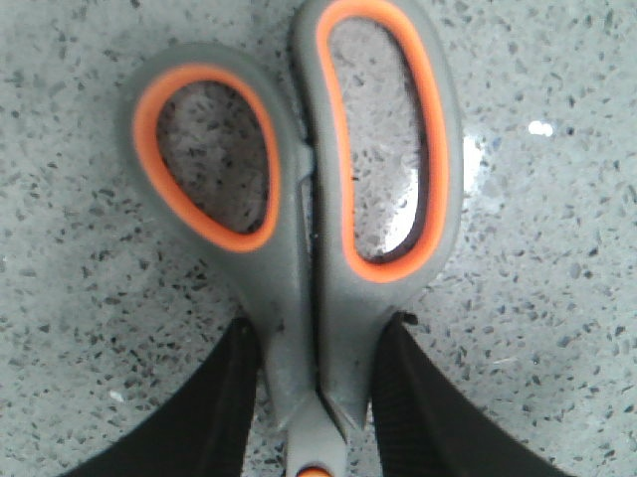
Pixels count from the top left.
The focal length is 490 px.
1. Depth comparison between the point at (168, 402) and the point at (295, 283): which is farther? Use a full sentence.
As for the point at (168, 402) and the point at (295, 283), the farther away is the point at (295, 283).
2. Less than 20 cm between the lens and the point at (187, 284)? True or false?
true
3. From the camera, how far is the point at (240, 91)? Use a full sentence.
By my estimate, the point at (240, 91) is 11.2 cm from the camera.
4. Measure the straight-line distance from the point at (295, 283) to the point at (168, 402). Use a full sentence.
The real-world distance between the point at (295, 283) and the point at (168, 402) is approximately 4.2 cm.
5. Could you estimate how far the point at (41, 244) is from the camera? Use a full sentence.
The distance between the camera and the point at (41, 244) comes out to 12.4 cm.
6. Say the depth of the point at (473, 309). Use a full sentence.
Along the camera's viewing axis, the point at (473, 309) is 12.6 cm out.
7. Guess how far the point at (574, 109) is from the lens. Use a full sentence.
By my estimate, the point at (574, 109) is 12.0 cm from the camera.
